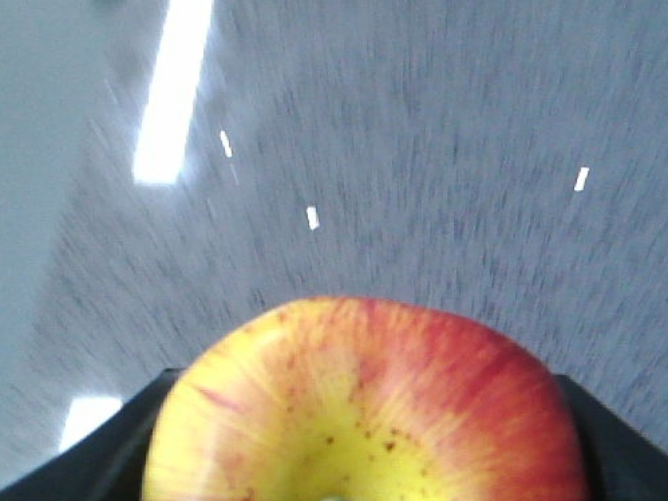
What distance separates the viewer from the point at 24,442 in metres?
0.283

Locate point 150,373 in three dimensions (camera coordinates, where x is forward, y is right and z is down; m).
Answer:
(0.293, -0.080, 0.054)

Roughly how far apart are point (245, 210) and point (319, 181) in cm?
4.0

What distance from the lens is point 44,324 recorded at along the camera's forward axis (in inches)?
12.25

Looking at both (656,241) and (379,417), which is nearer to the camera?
(379,417)

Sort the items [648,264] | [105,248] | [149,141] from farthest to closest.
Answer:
1. [149,141]
2. [105,248]
3. [648,264]

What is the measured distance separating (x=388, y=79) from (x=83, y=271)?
189 millimetres

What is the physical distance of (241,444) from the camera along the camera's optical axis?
0.281ft

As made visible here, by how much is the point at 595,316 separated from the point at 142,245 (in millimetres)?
214

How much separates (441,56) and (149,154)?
170mm

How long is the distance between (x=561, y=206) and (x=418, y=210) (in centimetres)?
6.9

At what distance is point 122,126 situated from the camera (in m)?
0.369

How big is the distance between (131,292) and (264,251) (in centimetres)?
6.4

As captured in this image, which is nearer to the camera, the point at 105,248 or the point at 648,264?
the point at 648,264

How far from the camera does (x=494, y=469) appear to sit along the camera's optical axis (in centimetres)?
8.2

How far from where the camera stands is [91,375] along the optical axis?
11.62 inches

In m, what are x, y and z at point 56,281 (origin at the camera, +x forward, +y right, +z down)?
(0.322, -0.131, 0.015)

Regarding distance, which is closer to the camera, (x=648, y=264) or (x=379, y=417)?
(x=379, y=417)

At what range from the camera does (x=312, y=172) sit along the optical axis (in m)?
0.341

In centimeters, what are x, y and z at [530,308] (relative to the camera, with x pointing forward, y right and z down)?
(29.0, 8.8, 2.6)

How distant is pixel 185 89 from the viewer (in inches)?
14.93

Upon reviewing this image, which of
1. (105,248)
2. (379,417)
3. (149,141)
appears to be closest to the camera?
(379,417)

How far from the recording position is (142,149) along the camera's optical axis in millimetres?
359
